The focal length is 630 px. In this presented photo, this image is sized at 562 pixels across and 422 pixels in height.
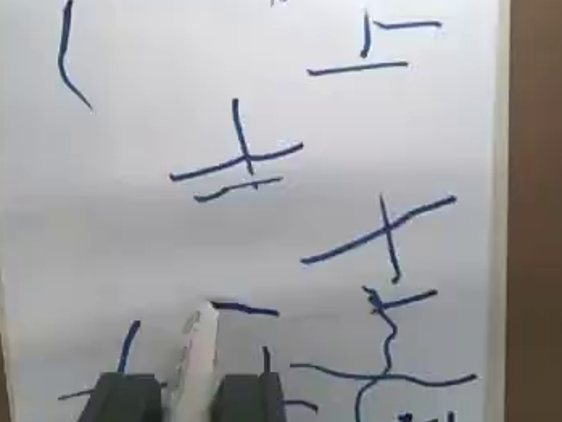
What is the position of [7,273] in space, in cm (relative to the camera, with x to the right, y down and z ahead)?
(-12.0, 2.7, 26.3)

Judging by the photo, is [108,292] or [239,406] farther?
[108,292]

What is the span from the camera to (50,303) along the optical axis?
26.6cm

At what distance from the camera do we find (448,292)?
0.277 m

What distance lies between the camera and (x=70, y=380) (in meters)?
0.272

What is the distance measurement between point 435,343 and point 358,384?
38 mm

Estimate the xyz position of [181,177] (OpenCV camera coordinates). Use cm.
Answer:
(-4.2, -1.4, 26.1)

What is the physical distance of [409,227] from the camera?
0.271 m

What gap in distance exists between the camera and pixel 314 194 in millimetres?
266

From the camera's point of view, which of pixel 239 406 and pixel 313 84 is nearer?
pixel 239 406

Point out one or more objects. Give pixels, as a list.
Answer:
- blue pen [187, 374]

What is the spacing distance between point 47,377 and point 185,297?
7.4 cm

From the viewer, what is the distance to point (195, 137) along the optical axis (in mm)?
258

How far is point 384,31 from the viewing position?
25.7cm

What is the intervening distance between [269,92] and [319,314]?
9.8 centimetres

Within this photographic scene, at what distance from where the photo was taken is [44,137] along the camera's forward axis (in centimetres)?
25.4

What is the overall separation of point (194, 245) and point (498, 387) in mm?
150

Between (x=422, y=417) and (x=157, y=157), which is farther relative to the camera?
(x=422, y=417)
